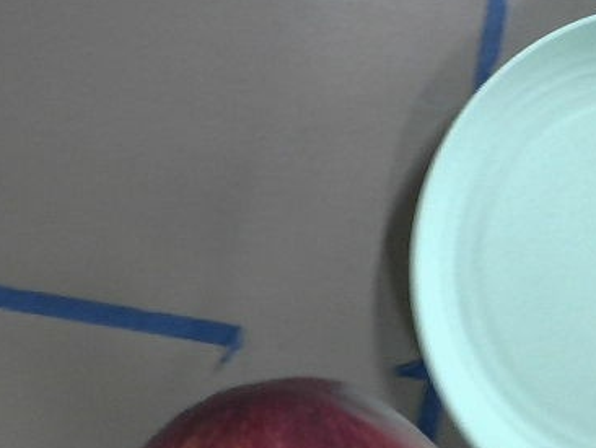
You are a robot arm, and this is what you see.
From where this photo was taken, how far away is the spot at (217, 85), in millimetres?
345 mm
depth from camera for the spot at (85, 408)
[millimetres]
338 mm
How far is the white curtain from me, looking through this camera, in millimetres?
Not in view
Could you estimate how far the mint plate is from the camera, in millimetres?
357 mm
